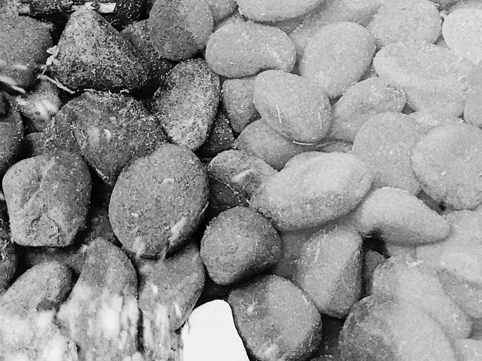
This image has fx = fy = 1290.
Query: From this vantage point, how far off is the flat stone at (313,190)?
Result: It's roughly 0.741 metres from the lens.
Query: Estimate how far from the lens the spot at pixel (246,201) is.
Result: Approximately 0.760 metres.
Query: If I drew a straight line from the spot at pixel (150,181) to the flat stone at (313,190), how long would it be?
Result: ~0.094 metres
Query: Report the depth value at the spot at pixel (332,7).
Result: Its depth is about 0.826 metres.
Query: What's the distance from my viewpoint to the spot at pixel (477,115)?
Result: Roughly 0.763 metres.
Query: I'd like the distance from the camera to the spot at pixel (150,181).
Result: The spot at pixel (150,181) sits about 0.748 metres away.
Query: Between the spot at pixel (246,201) and the spot at pixel (477,115), how far is it?
Result: My estimate is 0.146 metres.
